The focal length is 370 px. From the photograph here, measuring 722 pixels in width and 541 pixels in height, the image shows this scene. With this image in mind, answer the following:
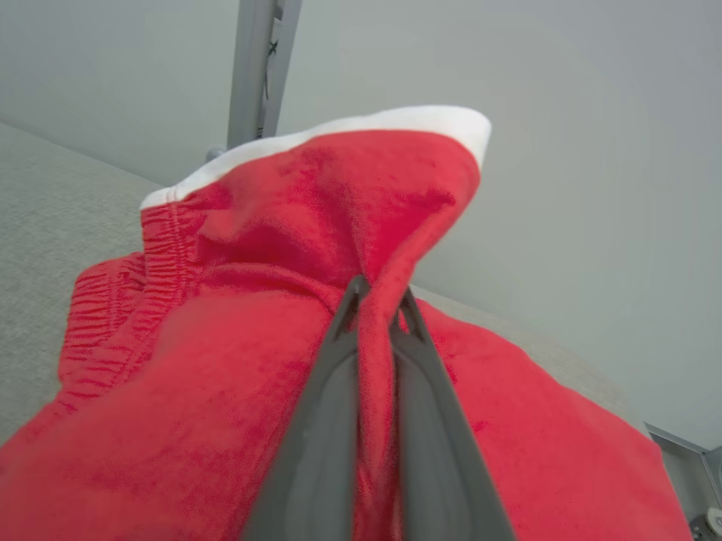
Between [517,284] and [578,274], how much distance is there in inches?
3.56

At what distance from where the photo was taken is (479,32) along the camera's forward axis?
0.370 metres

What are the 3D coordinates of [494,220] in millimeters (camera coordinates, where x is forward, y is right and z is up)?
(511, 189, 72)

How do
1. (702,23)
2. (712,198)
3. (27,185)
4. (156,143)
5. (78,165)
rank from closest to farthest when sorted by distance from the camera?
(27,185), (78,165), (702,23), (712,198), (156,143)

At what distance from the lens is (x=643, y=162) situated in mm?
419

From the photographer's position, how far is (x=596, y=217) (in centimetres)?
47.7

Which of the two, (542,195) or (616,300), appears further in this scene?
(616,300)

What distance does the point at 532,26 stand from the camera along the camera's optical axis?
0.358 m

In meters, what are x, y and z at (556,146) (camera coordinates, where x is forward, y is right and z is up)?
(0.429, 0.238, 0.152)

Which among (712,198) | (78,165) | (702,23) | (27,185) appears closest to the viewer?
(27,185)

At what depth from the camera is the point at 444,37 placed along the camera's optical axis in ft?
1.216

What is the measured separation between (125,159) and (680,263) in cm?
80.2

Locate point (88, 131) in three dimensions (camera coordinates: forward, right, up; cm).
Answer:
(53.5, -38.8, 19.9)

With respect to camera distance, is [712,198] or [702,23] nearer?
[702,23]

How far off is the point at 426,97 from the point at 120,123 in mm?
417

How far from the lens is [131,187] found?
0.870ft

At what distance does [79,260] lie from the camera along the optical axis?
204mm

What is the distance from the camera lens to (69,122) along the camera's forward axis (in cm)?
53.1

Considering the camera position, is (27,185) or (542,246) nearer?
(27,185)

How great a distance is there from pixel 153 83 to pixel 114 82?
0.060 meters

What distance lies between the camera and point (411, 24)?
14.56 inches

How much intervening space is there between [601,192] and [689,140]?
0.347 ft

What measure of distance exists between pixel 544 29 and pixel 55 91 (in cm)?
62.0
